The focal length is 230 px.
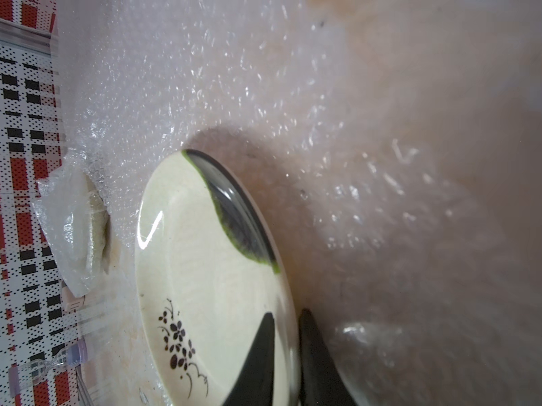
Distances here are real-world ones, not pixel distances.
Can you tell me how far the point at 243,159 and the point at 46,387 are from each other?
804 mm

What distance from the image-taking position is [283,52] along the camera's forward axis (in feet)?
0.31

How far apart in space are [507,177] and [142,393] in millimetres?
344

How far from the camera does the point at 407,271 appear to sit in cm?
7.1

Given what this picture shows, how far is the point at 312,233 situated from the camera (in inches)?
3.65

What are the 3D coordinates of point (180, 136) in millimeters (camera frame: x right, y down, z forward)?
(-61, -42, 158)

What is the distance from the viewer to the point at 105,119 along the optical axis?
10.74 inches

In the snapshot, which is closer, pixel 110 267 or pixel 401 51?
pixel 401 51

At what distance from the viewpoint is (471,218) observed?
0.06m

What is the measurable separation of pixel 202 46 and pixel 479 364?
17.7 centimetres

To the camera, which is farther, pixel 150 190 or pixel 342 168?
pixel 150 190

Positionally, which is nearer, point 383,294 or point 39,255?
point 383,294

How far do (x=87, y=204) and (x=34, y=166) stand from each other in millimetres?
474

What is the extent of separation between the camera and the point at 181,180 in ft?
0.46

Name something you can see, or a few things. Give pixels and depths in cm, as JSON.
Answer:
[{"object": "cream dinner plate", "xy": [208, 274], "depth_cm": 13.7}]

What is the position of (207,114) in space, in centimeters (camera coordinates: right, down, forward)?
(-3.7, -4.9, 13.5)

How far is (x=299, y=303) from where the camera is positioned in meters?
0.10

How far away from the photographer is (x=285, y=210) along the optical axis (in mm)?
101
